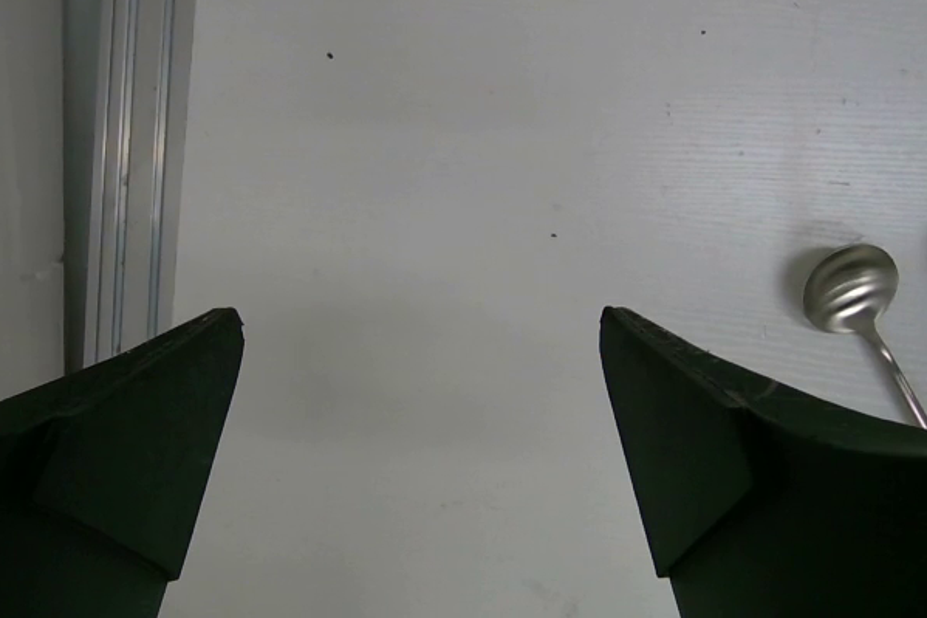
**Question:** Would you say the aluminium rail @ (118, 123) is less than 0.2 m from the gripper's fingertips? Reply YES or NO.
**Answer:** NO

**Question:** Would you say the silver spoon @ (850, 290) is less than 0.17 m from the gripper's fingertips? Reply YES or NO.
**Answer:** NO

